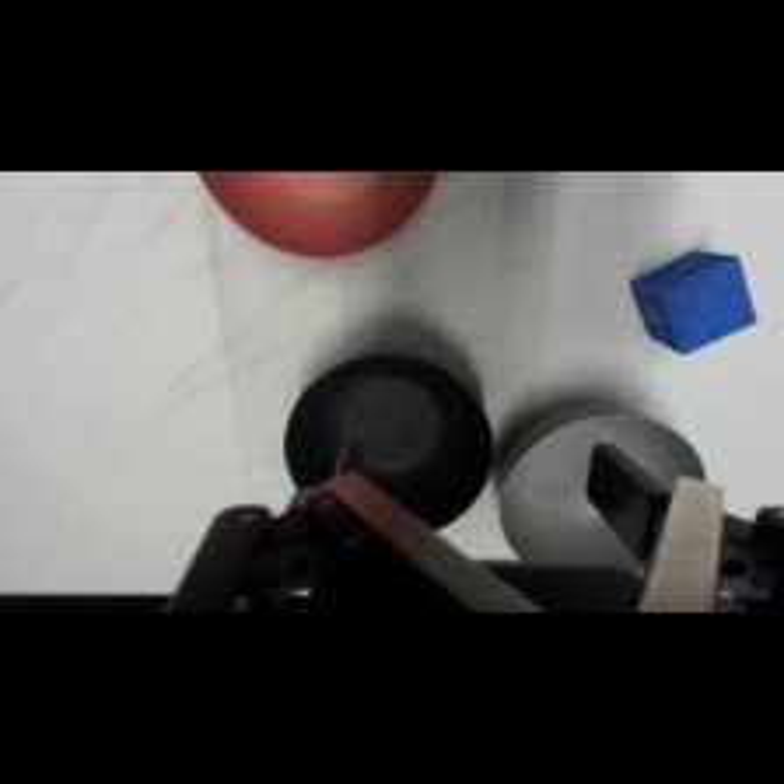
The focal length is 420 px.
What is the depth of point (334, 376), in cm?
34.4
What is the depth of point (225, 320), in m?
0.377
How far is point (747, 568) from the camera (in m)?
0.100
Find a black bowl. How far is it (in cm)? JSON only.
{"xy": [386, 439], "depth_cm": 41.0}
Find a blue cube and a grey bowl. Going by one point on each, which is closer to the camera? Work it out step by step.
Blue cube: at (694, 299), depth ≈ 30.7 cm
Grey bowl: at (568, 470), depth ≈ 41.4 cm
Depths: 30.7 < 41.4
Answer: blue cube
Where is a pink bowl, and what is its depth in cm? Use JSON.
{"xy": [316, 208], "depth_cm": 33.4}
